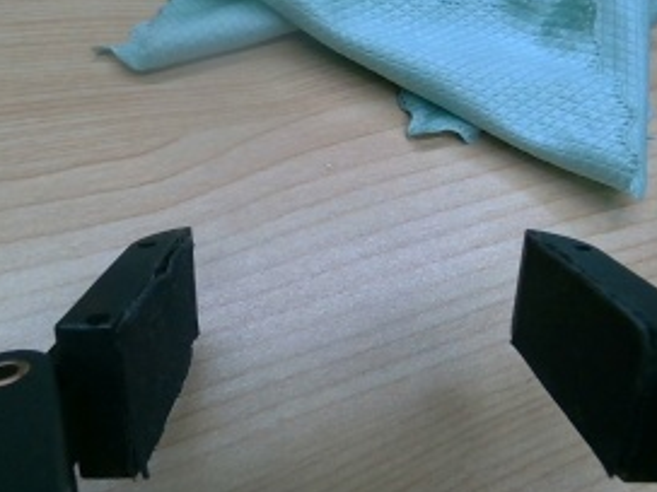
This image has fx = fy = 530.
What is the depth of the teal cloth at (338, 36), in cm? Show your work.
Real size ≈ 15.5 cm
Edges: (157, 16), (649, 71)
Size in the image = √((649 − 157)² + (71 − 16)²) = 495 px
Depth = focal length × real size ÷ size in the image = 530 × 15.5 ÷ 495 = 16.6 cm
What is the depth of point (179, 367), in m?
0.09
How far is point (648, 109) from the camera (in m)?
0.16
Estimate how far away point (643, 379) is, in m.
0.07
